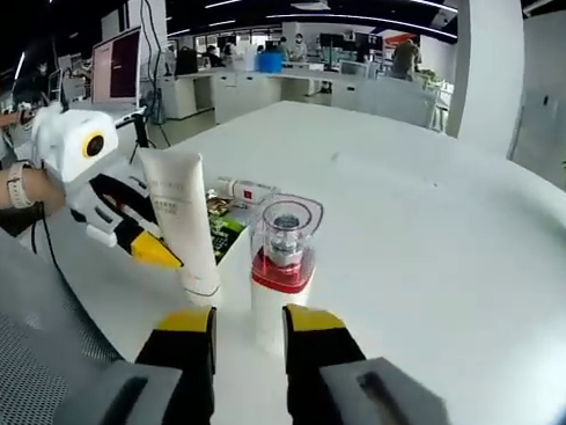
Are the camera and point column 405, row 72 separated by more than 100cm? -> Yes.
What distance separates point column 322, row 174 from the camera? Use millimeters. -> 521mm.
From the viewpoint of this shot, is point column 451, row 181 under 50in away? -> Yes.
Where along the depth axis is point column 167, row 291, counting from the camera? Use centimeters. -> 27cm.
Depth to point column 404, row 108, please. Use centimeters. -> 101cm.
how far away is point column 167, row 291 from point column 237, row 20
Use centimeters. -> 604cm.
